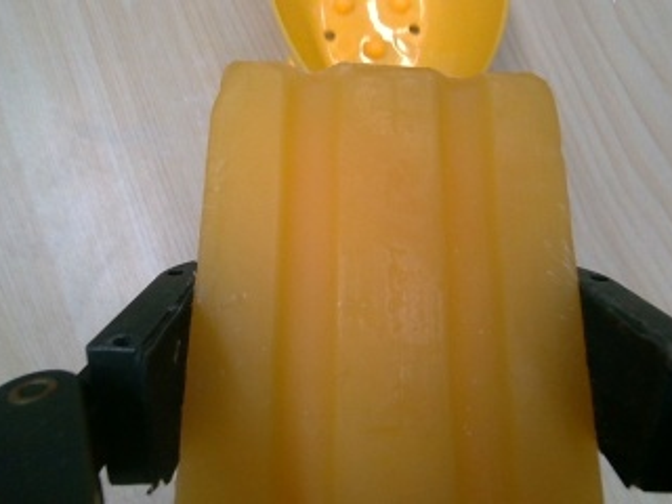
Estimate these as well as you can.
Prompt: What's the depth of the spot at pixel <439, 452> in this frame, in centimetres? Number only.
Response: 7.2

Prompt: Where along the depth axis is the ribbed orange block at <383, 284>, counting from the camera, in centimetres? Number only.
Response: 7.7

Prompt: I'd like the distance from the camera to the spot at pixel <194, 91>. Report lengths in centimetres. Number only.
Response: 18.9

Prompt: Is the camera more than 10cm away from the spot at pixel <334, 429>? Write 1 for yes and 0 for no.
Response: 0

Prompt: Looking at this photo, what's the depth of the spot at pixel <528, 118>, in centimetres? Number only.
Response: 8.6

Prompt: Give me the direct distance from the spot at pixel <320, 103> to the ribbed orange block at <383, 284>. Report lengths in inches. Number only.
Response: 1.4

